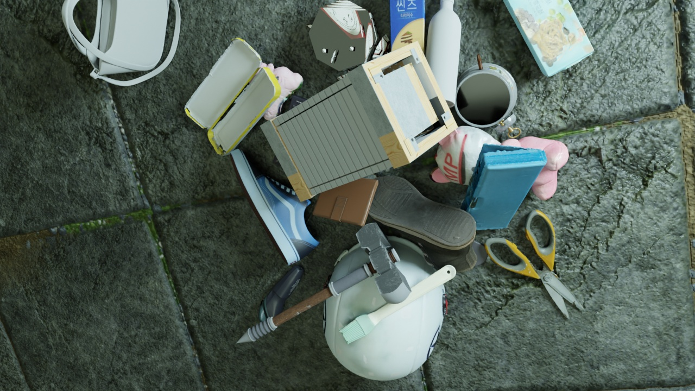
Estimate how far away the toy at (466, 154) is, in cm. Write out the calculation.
Opposite edges: (439, 142), (566, 162)
Real size across the view ≈ 21.3 cm
Apparent size = √((566 - 439)² + (162 - 142)²) = 129 px
Focal length ≈ 500 px
Depth = focal length · real size / apparent size = 500 · 21.3 / 129 = 82.6 cm
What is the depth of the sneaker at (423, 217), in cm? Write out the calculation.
Opposite edges: (372, 201), (477, 257)
Real size across the view ≈ 21.1 cm
Apparent size = √((477 - 372)² + (257 - 201)²) = 119 px
Depth = focal length · real size / apparent size = 500 · 21.1 / 119 = 88.7 cm
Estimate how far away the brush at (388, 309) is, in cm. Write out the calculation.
Opposite edges: (343, 338), (452, 266)
Real size across the view ≈ 21.5 cm
Apparent size = √((452 - 343)² + (338 - 266)²) = 131 px
Depth = focal length · real size / apparent size = 500 · 21.5 / 131 = 82.1 cm
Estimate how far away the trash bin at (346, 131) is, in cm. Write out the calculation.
Opposite edges: (280, 165), (438, 86)
Real size across the view ≈ 27.9 cm
Apparent size = √((438 - 280)² + (165 - 86)²) = 177 px
Depth = focal length · real size / apparent size = 500 · 27.9 / 177 = 78.8 cm
